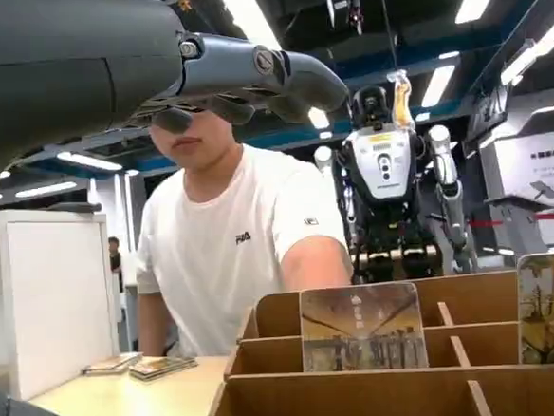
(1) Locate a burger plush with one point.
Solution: Not in this picture
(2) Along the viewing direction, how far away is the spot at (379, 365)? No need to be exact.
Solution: 7 inches
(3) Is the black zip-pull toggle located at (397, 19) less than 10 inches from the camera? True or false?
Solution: No black zip-pull toggle visible
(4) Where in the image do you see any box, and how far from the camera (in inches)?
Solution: (402, 393), 6 inches
